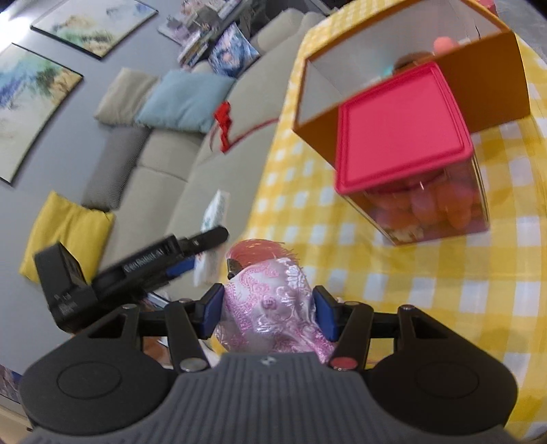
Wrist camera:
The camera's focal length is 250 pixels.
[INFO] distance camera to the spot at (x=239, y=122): 84.0 cm
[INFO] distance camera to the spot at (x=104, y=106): 107.1 cm
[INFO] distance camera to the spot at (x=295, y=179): 45.4 cm
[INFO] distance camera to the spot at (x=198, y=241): 21.4 cm
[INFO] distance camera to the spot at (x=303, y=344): 10.8 cm
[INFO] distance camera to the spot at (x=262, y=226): 47.3 cm
